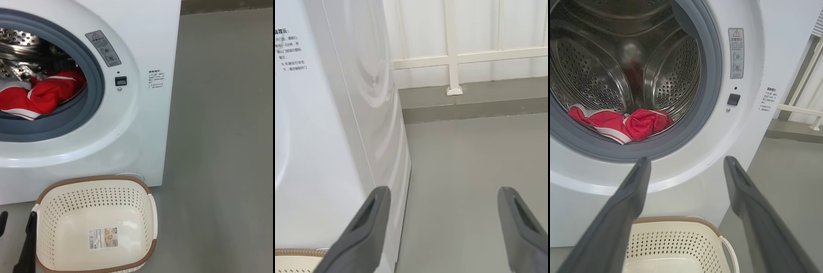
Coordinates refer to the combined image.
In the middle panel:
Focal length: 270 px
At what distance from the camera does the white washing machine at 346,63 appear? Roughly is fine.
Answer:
about 17 inches
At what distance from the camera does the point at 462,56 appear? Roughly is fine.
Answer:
about 50 inches
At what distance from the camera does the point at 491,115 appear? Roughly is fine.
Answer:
about 48 inches
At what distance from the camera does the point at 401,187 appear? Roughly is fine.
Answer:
about 29 inches
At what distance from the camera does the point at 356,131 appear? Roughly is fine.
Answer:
about 17 inches
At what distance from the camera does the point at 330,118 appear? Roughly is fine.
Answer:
about 15 inches
